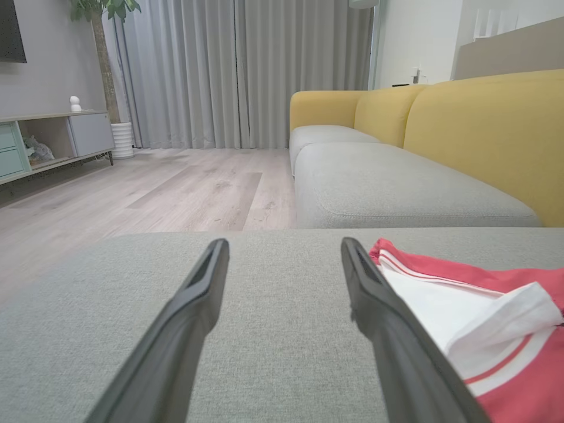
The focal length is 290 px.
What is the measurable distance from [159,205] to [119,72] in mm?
2721

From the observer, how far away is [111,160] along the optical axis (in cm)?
281.0

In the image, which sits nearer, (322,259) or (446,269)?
(446,269)

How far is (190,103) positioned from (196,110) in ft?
0.361

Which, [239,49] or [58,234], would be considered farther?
[239,49]

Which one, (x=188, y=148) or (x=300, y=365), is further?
(x=188, y=148)

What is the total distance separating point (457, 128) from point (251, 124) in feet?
9.477

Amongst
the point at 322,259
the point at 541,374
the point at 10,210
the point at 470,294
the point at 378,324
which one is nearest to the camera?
the point at 378,324

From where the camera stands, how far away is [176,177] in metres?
2.328

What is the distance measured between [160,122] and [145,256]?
3.745 meters

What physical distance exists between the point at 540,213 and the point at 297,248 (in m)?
0.712

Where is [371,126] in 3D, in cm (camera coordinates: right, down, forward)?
(67.8, -64.7, 220.2)

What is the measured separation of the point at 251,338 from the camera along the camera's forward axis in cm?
24.6

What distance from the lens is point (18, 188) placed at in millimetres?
2026

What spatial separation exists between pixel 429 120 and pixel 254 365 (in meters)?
1.430

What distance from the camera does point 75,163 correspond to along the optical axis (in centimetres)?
282.3

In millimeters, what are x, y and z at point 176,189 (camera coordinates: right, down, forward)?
(-737, -153, 2010)

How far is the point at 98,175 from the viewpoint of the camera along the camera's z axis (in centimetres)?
240.2

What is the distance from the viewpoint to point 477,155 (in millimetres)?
972

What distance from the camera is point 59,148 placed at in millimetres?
2270

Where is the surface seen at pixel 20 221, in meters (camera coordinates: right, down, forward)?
(-1.389, 0.054, 1.476)

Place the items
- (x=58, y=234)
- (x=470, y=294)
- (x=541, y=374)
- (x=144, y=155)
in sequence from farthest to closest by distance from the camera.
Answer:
(x=144, y=155), (x=58, y=234), (x=470, y=294), (x=541, y=374)

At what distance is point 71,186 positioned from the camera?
2097 millimetres
